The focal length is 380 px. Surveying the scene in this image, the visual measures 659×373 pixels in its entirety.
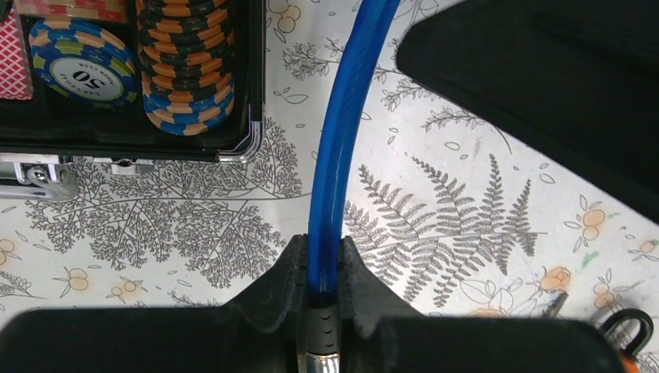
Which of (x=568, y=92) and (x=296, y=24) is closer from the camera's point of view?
(x=568, y=92)

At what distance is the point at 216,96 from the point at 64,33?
0.061 m

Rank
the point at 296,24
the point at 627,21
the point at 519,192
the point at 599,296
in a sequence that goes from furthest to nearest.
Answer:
1. the point at 599,296
2. the point at 519,192
3. the point at 296,24
4. the point at 627,21

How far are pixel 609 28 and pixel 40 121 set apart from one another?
20.5cm

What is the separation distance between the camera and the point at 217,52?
0.158m

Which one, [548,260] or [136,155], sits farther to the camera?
[548,260]

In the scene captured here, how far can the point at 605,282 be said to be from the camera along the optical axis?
0.783ft

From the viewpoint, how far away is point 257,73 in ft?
0.539

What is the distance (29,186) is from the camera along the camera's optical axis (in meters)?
0.199

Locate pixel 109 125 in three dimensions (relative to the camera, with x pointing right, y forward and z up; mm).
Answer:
(-98, 170, 27)

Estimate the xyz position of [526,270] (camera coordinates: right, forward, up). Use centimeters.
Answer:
(12.2, 23.4, -5.2)

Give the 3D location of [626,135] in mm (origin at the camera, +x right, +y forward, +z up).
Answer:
(56, 72, 10)

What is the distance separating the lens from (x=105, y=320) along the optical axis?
0.034 m

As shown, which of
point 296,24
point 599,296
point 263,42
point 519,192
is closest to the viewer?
point 263,42

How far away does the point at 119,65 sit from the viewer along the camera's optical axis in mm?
160

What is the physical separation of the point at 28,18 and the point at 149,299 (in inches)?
6.22

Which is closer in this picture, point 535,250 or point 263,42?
point 263,42

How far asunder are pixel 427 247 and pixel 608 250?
11.3 centimetres

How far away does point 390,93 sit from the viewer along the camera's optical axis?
0.199 m

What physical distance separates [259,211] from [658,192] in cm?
17.9

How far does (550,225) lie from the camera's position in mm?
225

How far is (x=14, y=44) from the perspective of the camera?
0.543 feet

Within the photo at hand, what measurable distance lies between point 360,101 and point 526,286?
183mm
